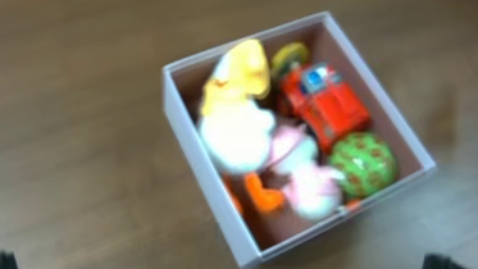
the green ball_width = 5 cm
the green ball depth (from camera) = 40 cm
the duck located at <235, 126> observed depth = 39 cm
